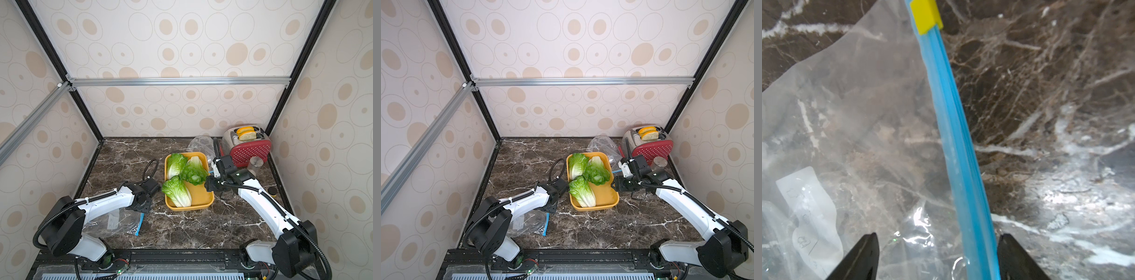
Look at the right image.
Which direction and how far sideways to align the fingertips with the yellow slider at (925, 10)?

0.5 centimeters to the left

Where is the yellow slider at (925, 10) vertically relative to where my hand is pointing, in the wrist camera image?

9.9 centimeters up

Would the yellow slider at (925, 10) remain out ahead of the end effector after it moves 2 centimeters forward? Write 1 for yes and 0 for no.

1

